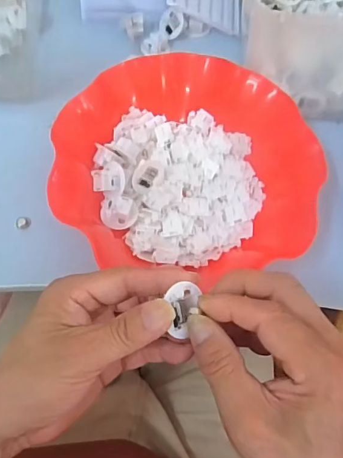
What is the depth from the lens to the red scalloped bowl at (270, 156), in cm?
40.2
